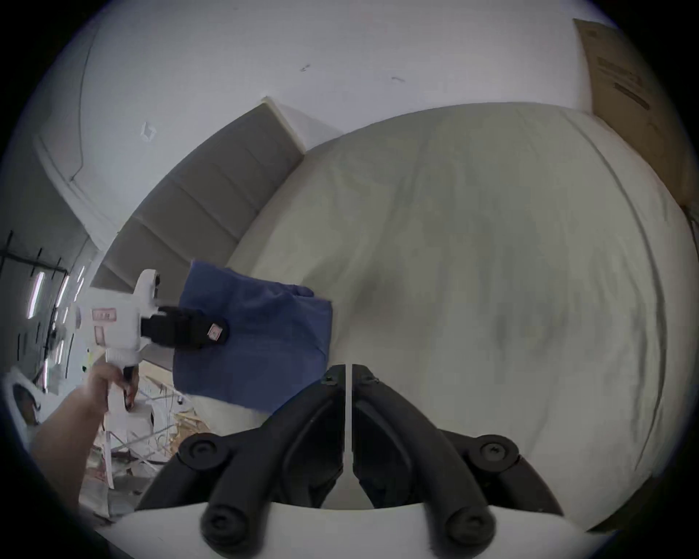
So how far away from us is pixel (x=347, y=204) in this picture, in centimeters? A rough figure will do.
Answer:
43 cm
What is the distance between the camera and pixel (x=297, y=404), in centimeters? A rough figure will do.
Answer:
7 cm
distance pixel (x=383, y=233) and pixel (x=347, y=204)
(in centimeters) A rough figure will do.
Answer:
15 cm
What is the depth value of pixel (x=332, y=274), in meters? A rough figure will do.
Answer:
0.33 m
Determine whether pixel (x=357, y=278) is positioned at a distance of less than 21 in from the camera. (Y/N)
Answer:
Y
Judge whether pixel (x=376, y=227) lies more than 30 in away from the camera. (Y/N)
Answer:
N
